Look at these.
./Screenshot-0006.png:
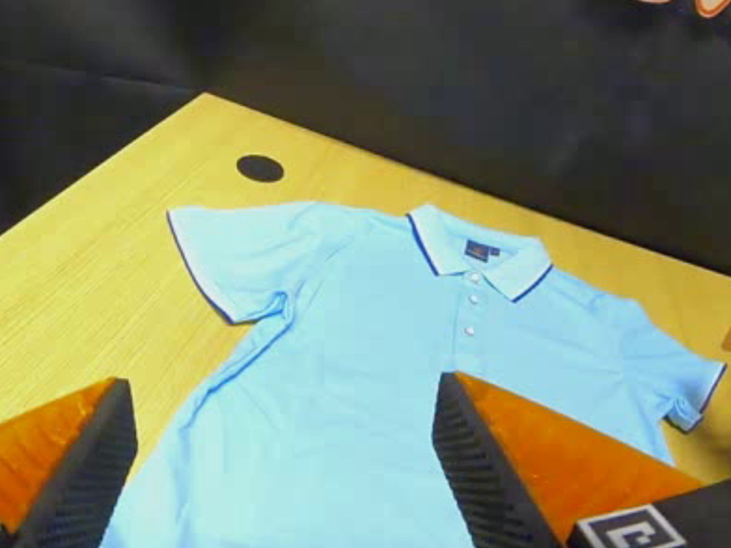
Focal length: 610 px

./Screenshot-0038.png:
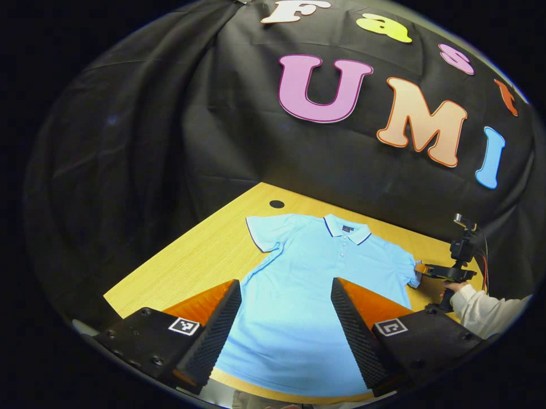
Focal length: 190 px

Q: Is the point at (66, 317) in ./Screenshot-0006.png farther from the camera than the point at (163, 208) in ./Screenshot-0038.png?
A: no
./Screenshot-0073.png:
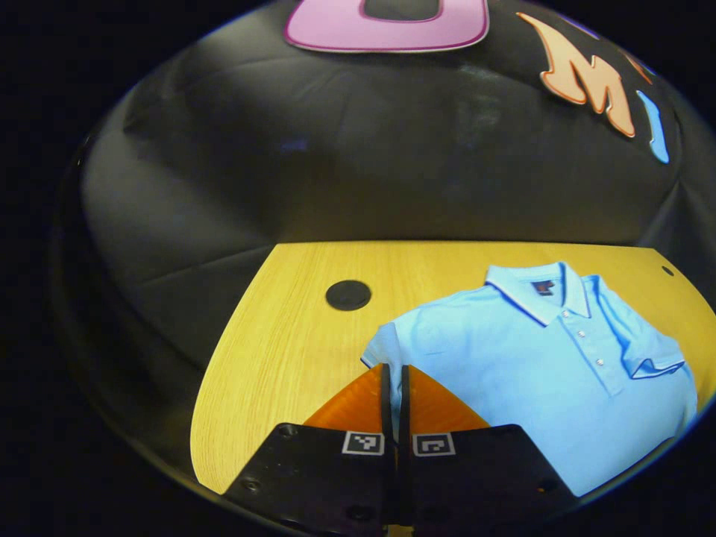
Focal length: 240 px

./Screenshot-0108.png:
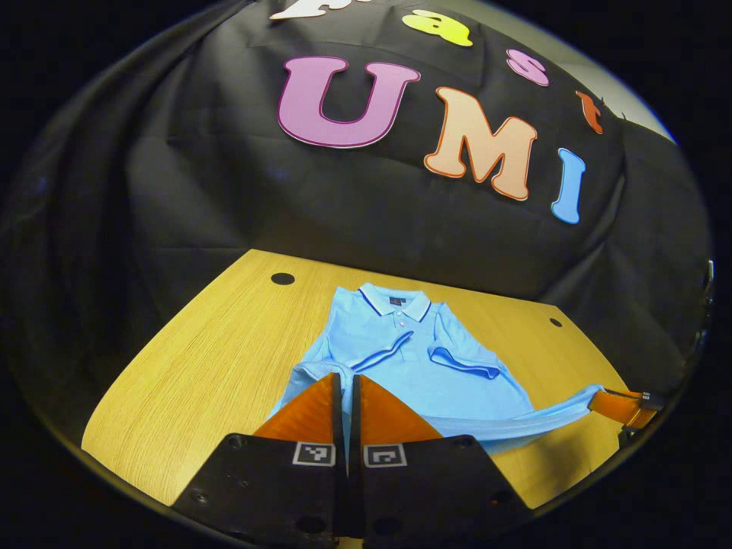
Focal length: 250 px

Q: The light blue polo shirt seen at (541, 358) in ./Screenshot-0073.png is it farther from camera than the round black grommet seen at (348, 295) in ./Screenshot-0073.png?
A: no
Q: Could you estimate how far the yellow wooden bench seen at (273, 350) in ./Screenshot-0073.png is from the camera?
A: about 21.6 cm
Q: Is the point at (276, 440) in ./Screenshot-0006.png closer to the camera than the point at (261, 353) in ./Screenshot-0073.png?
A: no
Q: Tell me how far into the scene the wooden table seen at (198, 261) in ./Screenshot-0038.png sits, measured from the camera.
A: about 37.4 cm
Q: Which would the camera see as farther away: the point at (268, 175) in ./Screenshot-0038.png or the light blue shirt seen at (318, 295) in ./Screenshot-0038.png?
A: the point at (268, 175) in ./Screenshot-0038.png
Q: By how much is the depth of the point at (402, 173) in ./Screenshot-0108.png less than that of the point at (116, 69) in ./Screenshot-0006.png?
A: 14.3 cm
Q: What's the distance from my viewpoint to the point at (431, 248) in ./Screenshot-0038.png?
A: about 45.3 cm
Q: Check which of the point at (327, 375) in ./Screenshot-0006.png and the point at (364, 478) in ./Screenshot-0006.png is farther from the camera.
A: the point at (327, 375) in ./Screenshot-0006.png
